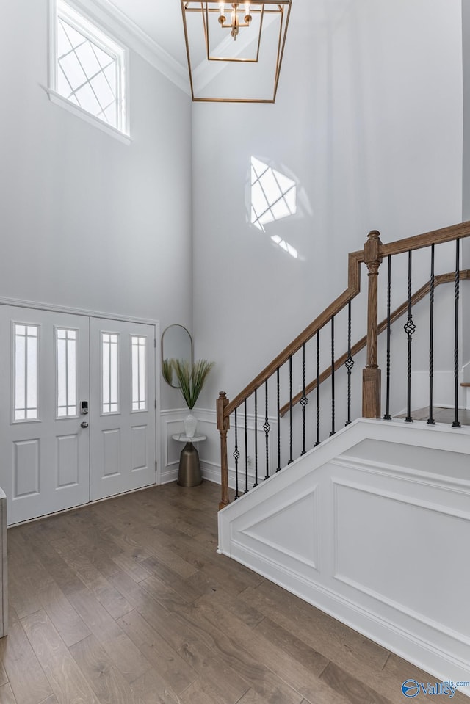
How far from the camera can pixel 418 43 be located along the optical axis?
2.68 meters

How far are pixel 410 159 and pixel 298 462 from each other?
252 cm

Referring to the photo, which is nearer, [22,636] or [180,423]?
[22,636]

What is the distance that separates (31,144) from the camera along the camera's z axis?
10.6 feet

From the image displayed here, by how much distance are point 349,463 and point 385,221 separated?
209 centimetres

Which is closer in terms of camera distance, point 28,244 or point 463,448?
point 463,448

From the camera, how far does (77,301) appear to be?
3514mm

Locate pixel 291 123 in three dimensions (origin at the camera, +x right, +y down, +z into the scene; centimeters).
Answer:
(60, -240, 354)

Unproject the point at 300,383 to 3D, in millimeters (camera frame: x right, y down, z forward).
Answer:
(653, 314, 3352)

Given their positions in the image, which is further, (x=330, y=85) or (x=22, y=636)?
(x=330, y=85)

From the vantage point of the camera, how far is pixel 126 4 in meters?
3.83

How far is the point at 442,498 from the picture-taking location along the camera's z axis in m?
1.55

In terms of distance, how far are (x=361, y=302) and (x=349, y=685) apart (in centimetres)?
248

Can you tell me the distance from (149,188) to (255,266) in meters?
1.73

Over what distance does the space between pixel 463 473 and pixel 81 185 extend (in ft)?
13.4

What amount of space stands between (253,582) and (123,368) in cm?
254

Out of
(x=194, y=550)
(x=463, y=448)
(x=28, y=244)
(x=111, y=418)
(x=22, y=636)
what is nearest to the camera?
(x=463, y=448)

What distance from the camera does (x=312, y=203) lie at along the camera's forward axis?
3338 millimetres

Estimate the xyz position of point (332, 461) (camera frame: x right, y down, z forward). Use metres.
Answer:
(0.56, 0.63, 1.94)

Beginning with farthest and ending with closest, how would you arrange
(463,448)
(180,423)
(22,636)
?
(180,423) > (22,636) > (463,448)

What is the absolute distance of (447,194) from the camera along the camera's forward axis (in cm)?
252

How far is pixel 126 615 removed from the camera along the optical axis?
195cm

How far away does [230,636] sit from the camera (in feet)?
5.85
